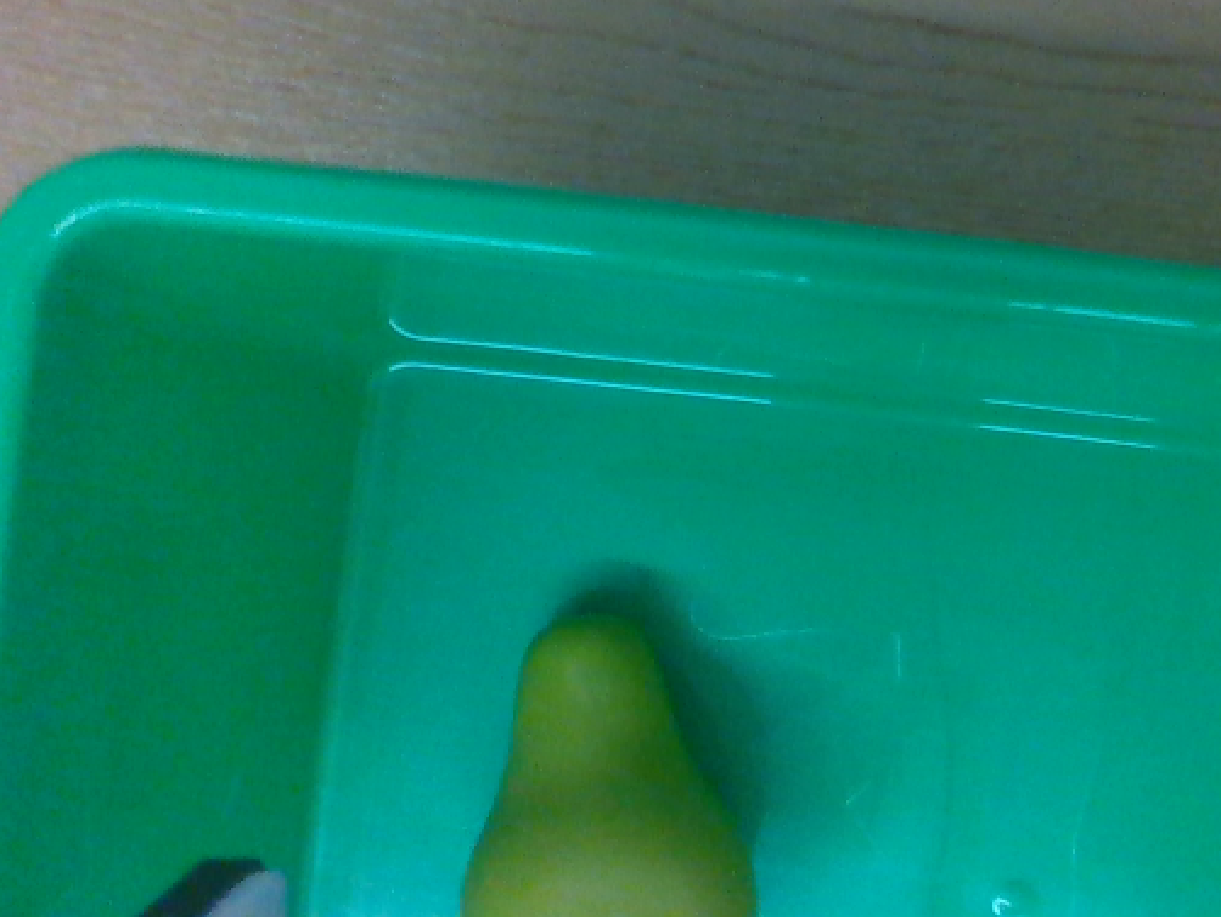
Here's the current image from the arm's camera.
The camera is 37 centimetres above the work surface.
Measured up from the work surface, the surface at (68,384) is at 12 centimetres.
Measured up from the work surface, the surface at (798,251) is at 13 centimetres.
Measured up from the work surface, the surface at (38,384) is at 13 centimetres.
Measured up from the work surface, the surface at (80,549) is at 11 centimetres.
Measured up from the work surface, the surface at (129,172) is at 13 centimetres.
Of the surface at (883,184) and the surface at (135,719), the surface at (135,719) is higher.
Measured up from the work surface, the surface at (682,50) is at 0 centimetres.
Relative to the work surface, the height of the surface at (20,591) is 13 centimetres.
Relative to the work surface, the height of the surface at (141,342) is 10 centimetres.
